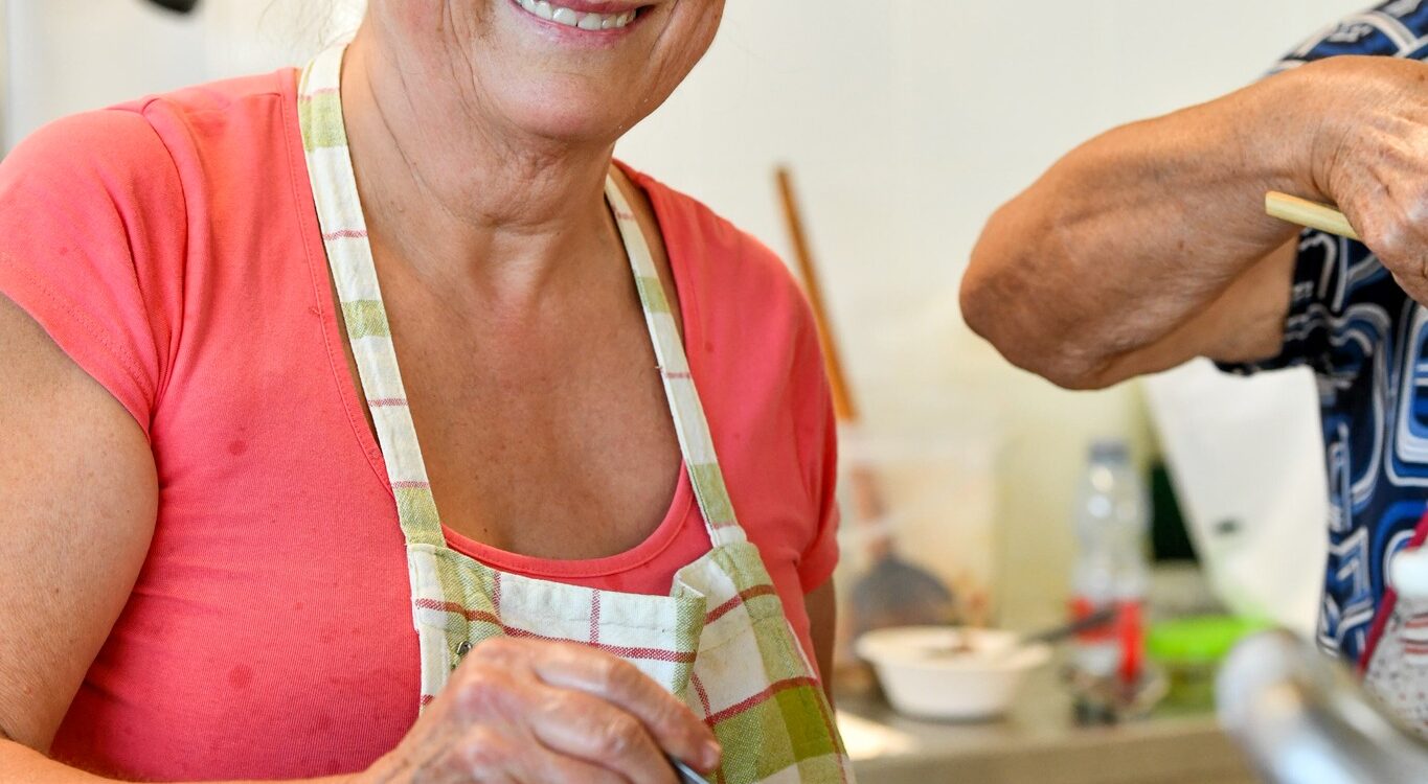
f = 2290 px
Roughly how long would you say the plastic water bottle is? 0.2 m.
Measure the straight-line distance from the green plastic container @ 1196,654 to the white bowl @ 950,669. 0.3 m.
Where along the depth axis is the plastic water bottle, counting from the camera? 1.9 m.
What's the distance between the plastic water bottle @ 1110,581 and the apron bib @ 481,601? 0.9 m.
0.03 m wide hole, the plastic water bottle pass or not No.
